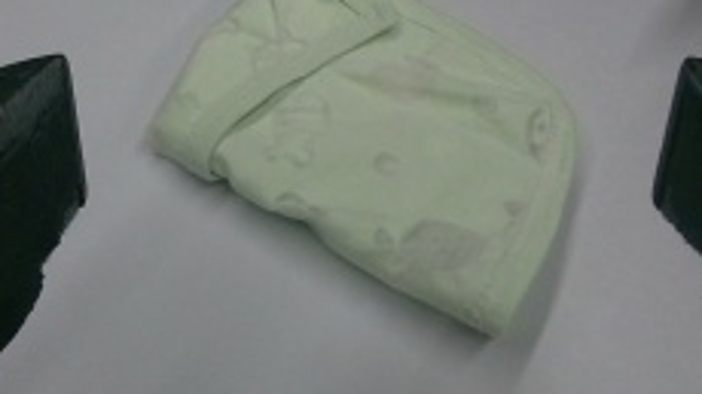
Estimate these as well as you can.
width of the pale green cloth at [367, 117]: 14 cm
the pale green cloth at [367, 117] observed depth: 23 cm
